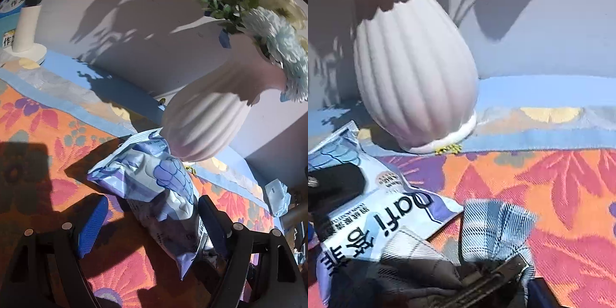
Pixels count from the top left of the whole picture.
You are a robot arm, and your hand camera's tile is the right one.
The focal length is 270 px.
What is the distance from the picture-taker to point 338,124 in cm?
32.2

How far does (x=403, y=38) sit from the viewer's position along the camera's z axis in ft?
0.515

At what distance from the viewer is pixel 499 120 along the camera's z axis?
0.743 ft

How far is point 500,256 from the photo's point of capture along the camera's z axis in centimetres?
11.4

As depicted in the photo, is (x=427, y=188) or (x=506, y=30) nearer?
(x=427, y=188)

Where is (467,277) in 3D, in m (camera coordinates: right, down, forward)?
(0.003, 0.054, 0.109)

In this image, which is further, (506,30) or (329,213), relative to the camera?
(506,30)

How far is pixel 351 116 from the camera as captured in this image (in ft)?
1.070

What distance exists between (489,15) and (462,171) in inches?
7.31

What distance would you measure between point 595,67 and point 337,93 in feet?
1.166

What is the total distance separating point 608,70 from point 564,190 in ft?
0.645

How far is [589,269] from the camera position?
0.366ft

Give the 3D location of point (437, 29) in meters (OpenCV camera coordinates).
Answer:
(-0.015, -0.085, 0.165)

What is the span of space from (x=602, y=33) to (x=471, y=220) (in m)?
0.249

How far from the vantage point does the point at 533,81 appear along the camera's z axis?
28.1cm

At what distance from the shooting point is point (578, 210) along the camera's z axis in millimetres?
138

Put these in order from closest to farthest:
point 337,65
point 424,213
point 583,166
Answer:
1. point 424,213
2. point 583,166
3. point 337,65
